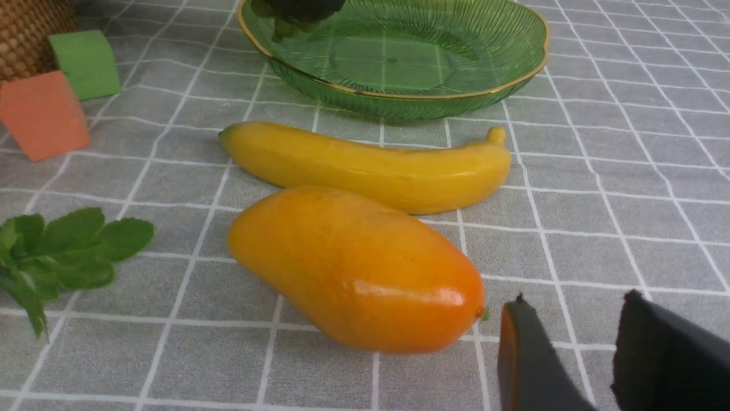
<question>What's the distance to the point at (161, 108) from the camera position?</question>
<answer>The scene depth at the point at (161, 108) is 0.37 m.</answer>
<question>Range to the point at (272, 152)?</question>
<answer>The camera is separated from the point at (272, 152) by 0.30 m.</answer>
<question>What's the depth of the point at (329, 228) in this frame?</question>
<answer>The point at (329, 228) sits 0.22 m from the camera.</answer>
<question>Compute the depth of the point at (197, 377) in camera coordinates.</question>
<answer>The camera sees the point at (197, 377) at a depth of 0.22 m.</answer>
